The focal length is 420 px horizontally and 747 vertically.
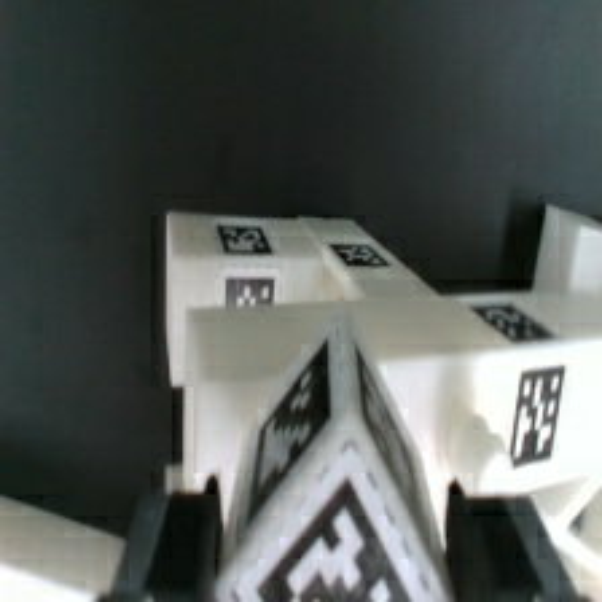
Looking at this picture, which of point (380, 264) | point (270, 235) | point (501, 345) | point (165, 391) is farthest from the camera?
point (165, 391)

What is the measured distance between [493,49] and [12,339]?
261 millimetres

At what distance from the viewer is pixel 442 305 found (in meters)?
0.153

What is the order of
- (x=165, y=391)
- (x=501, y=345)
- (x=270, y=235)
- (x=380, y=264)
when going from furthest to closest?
(x=165, y=391) > (x=270, y=235) > (x=380, y=264) > (x=501, y=345)

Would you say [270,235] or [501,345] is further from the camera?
[270,235]

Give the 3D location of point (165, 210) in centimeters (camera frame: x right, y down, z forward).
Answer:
(-7.2, -2.5, 21.7)

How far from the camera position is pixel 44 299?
227mm

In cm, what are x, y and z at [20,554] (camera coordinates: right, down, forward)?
(-14.7, 7.5, 21.9)

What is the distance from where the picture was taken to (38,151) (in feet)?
0.705

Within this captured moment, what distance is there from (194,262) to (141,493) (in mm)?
111

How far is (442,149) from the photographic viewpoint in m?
0.207

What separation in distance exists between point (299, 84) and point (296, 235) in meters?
0.043

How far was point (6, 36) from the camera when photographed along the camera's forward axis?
207mm

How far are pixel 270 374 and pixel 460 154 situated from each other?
13.3 centimetres

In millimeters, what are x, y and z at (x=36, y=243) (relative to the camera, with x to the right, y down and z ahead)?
(-140, -16, 222)

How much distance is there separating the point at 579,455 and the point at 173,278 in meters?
0.160

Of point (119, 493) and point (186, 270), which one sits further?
point (119, 493)

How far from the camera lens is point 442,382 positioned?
0.429ft

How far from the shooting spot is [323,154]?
21.0 cm

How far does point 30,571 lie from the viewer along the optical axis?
0.706ft

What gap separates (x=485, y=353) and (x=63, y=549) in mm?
220

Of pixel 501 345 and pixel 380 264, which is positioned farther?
pixel 380 264

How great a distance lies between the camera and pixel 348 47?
202mm
